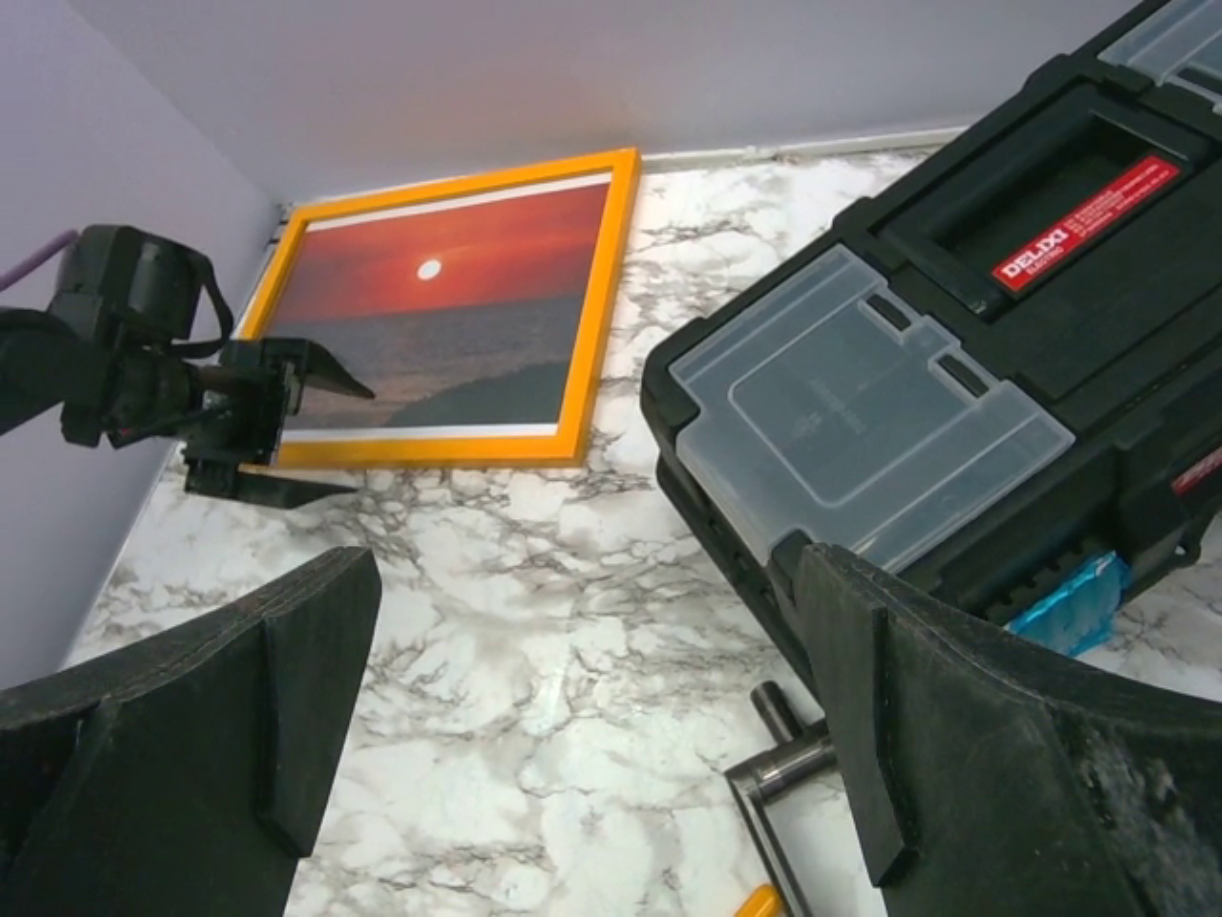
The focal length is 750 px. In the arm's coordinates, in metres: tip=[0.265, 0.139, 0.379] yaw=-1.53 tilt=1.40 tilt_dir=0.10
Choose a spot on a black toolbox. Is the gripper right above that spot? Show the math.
Black toolbox: pixel (965, 392)
Going straight down, the gripper lands at: (812, 770)
Error right in the image ~ 0.101 m
Error up in the image ~ 0.117 m
Image right, in the arm's axes = (cos(yaw), sin(yaw)) = (cos(-1.53), sin(-1.53)) = (0.041, -0.999)
Image up, in the arm's axes = (-sin(yaw), cos(yaw)) = (0.999, 0.041)
Move = error right * image right + error up * image up = 0.101 * (0.041, -0.999) + 0.117 * (0.999, 0.041) = (0.121, -0.096) m
Target = tip + move = (0.265, 0.139) + (0.121, -0.096) = (0.386, 0.043) m
Length of the move = sqrt(0.121**2 + (-0.096)**2) = 0.154 m
Lined up (within 0.02 m)? 0.154 >= 0.02, so no
